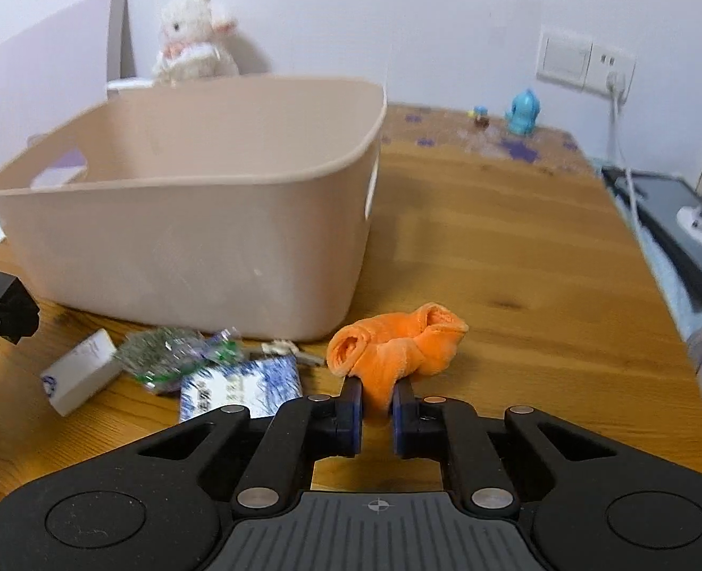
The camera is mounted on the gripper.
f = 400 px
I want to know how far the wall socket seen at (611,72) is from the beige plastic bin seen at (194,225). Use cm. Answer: The 3D distance between the wall socket seen at (611,72) and the beige plastic bin seen at (194,225) comes to 67.3 cm.
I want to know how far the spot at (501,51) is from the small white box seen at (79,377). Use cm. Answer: The 3D distance between the spot at (501,51) and the small white box seen at (79,377) comes to 68.0 cm.
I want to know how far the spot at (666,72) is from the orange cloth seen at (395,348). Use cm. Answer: The 3D distance between the spot at (666,72) and the orange cloth seen at (395,348) comes to 72.4 cm.
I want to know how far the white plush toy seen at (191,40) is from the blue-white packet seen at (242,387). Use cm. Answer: The 3D distance between the white plush toy seen at (191,40) and the blue-white packet seen at (242,387) comes to 58.6 cm.
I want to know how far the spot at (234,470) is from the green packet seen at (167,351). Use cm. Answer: The 3D distance between the spot at (234,470) and the green packet seen at (167,351) comes to 14.7 cm.
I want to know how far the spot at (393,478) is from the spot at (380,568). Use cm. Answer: The 3D distance between the spot at (393,478) and the spot at (380,568) comes to 15.0 cm.
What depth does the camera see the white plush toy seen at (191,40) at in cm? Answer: Looking through the camera, the white plush toy seen at (191,40) is about 51.4 cm away.
